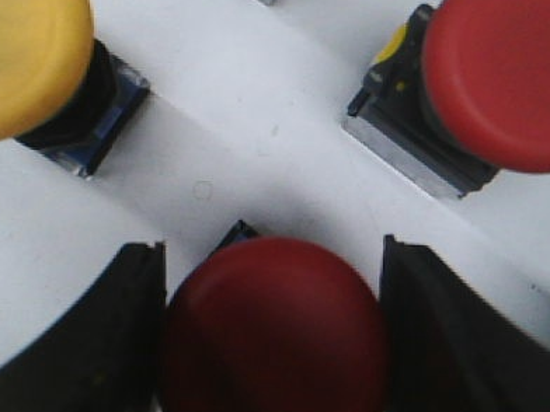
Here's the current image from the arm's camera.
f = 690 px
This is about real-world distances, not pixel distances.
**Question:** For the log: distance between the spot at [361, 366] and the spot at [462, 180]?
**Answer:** 2.7 inches

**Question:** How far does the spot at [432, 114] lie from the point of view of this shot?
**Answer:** 5.4 inches

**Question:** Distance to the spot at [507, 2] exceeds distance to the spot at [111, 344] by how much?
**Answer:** 1.2 inches

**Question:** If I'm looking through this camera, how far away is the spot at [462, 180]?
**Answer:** 6.4 inches

